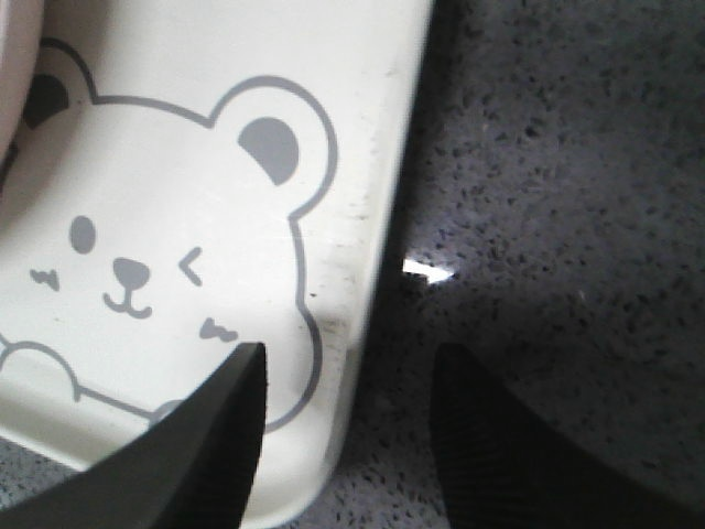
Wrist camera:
[request] What's the depth of point (353, 15) in this frame?
[reply] 0.091 m
[request] whats closer to the camera point (415, 78) or point (198, 450)
[reply] point (198, 450)
[request] Report the depth value at point (401, 197).
[reply] 0.116 m
[request] Which is the closer of the two, point (538, 269) or point (442, 105)?
[reply] point (442, 105)
[request] How far away does point (437, 65) sit from the point where this was shot?
[reply] 0.097 m
[request] Not the pixel distance, the real one: how far is point (437, 65) from point (353, 15)?
[reply] 0.017 m
[request] Distance of point (442, 105) relative to point (401, 197)?
[reply] 0.026 m
